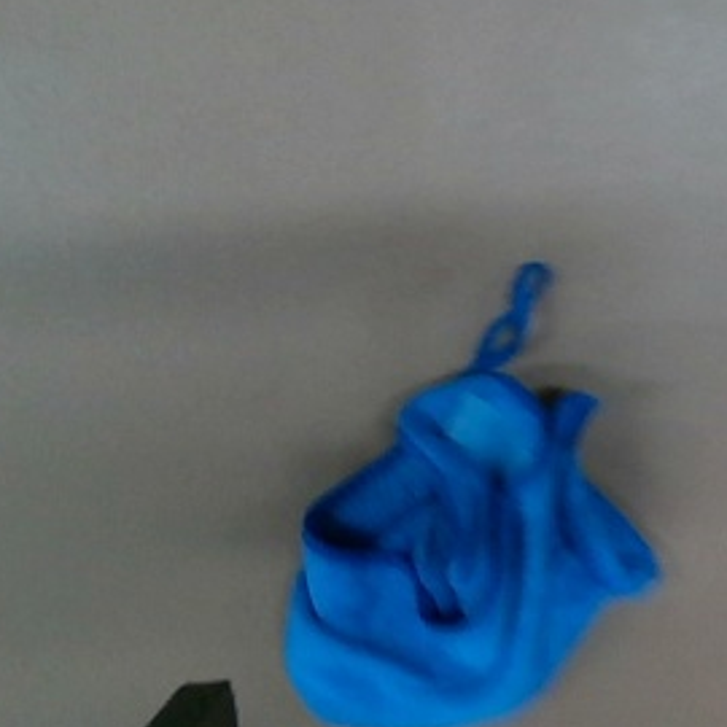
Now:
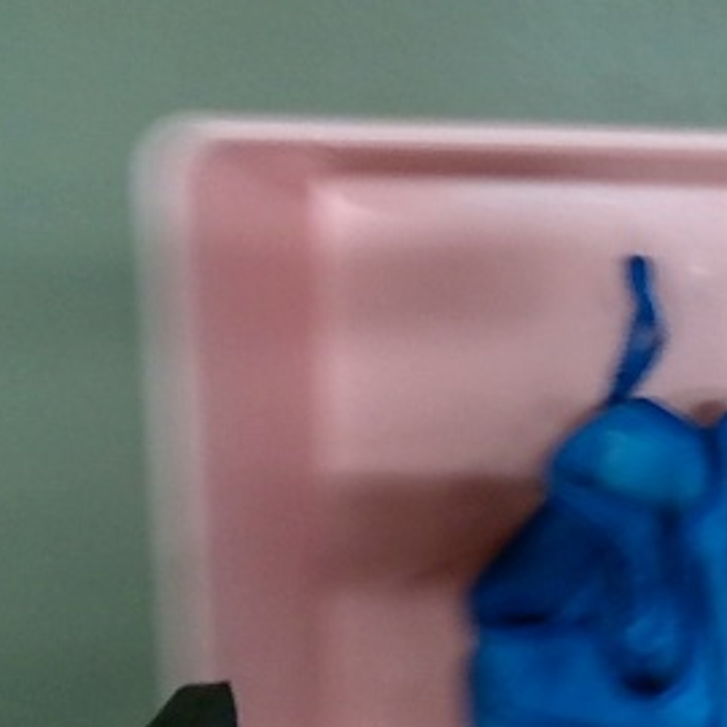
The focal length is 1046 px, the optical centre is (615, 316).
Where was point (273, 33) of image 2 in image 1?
out of view
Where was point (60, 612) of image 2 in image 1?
[710, 699]
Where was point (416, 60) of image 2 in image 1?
out of view
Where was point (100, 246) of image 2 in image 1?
out of view
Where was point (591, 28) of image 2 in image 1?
out of view
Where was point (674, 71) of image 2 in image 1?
out of view
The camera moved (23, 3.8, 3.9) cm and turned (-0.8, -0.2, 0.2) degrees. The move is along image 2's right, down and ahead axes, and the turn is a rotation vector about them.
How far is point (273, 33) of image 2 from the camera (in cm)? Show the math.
Same point in image 1: out of view, so can't triangulate
Depth by eye: about 32.5 cm
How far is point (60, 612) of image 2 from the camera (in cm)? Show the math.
Same point in image 1: (710, 699)
Lens distortion: small
Corrected for the turn = (710, 699) rotated by (0.8, 0.2, -0.2) degrees = (715, 682)
Disparity in x = 715 - 60 = 655 px
Pixels from centre = 715 - 615 = 100 px
Depth = (focal length * move right - pixels from centre * move ahead) / disparity = (1046 * 23 - 100 * 3.9) / 655 = (24058 - 390) / 655 = 23668 / 655 = 36.1 cm
